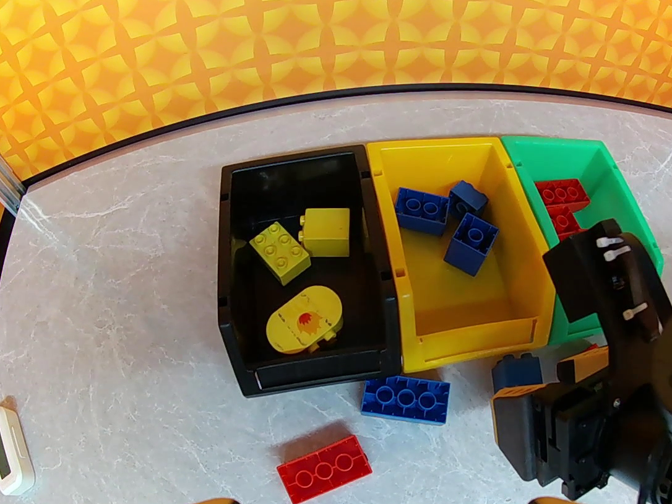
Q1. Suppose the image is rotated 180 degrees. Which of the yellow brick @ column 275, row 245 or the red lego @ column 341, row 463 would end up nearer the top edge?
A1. The red lego

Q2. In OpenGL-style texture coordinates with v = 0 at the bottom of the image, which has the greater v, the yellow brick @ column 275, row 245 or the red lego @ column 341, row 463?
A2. The yellow brick

